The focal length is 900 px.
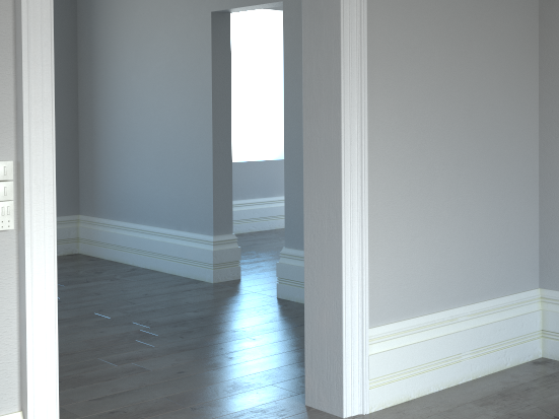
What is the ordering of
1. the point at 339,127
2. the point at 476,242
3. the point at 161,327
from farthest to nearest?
the point at 161,327
the point at 476,242
the point at 339,127

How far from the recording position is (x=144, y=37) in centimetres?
741

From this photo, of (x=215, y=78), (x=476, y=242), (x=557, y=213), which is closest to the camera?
(x=476, y=242)

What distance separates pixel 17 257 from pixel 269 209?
7.19 metres

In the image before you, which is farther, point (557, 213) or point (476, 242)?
point (557, 213)

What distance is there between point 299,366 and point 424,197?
3.70 feet

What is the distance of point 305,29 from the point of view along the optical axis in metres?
3.94

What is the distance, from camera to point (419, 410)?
161 inches

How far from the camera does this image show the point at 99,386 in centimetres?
434

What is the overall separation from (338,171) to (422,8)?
92cm

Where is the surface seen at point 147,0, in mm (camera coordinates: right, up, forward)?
(-1094, 1740, 7334)

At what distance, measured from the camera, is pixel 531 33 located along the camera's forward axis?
15.8 feet

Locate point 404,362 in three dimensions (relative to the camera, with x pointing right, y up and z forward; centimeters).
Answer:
(55, -68, 419)

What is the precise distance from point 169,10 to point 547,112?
11.1 feet

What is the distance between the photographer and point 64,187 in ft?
26.9

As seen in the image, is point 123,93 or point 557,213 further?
point 123,93

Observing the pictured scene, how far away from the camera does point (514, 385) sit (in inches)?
177

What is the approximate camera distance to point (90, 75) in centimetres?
805

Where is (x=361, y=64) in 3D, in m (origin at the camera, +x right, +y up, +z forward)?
(0.35, 0.62, 3.86)

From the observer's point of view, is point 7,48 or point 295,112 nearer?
point 7,48

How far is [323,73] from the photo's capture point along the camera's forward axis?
3.89 m

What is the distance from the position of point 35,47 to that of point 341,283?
174 cm

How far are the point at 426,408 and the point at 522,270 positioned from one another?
1138 mm
